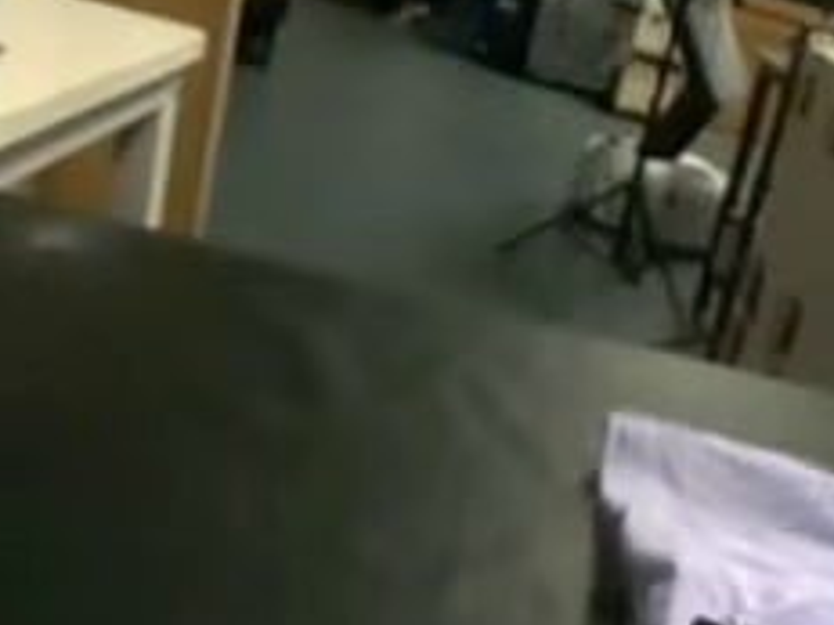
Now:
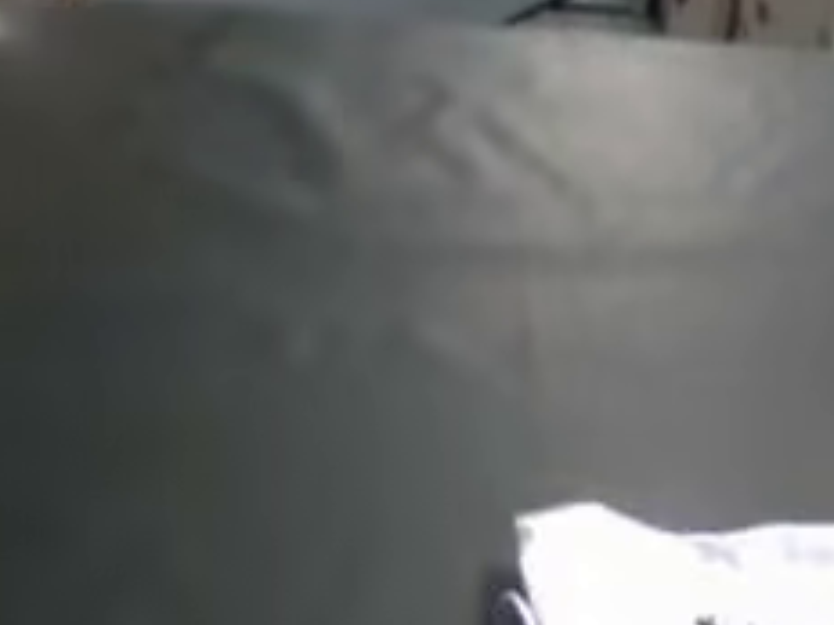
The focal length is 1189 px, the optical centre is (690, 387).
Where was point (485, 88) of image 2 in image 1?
[481, 357]
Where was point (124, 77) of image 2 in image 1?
[164, 295]
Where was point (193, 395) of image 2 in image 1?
[122, 548]
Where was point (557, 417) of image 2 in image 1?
out of view
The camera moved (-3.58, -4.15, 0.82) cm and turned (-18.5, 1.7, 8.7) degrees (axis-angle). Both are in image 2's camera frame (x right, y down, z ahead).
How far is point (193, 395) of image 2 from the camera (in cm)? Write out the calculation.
Same point in image 1: (122, 548)
Lens distortion: small
With the camera's turn undone = (122, 548) rotated by (18.5, -1.7, -8.7) degrees = (82, 250)
Shift in y = 250 - 395 = -145 px
Pixels from centre = 250 - 387 = -137 px
Depth = (focal length × move down - pixels from centre × move ahead) / shift = (1189 × (-4.15) - (-137) × 0.82) / (-145) = (-4934.35 - (-112.34)) / (-145) = -4822.01 / (-145) = 33.3 cm
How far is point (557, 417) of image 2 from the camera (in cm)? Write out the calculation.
Same point in image 1: out of view, so can't triangulate
Estimated depth ≈ 35.6 cm
